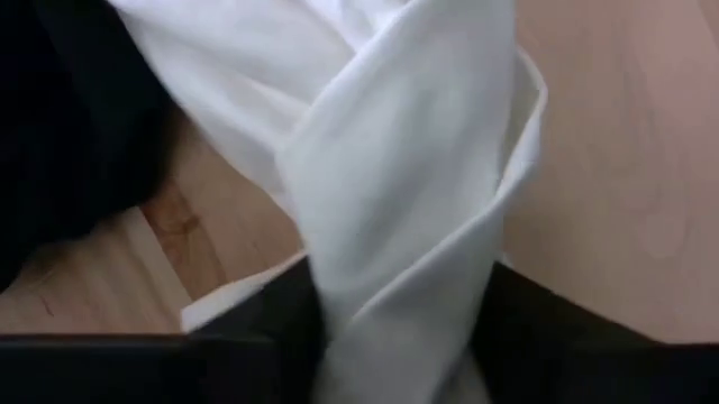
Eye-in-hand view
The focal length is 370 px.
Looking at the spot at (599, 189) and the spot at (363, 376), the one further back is the spot at (599, 189).
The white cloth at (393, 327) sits 78 mm from the camera.
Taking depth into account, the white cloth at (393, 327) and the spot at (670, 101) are 112 mm apart.
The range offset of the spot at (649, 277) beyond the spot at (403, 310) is 39 mm.
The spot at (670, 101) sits 112 mm from the camera.
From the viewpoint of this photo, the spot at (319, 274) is 84 mm away.
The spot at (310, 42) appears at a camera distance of 99 mm.
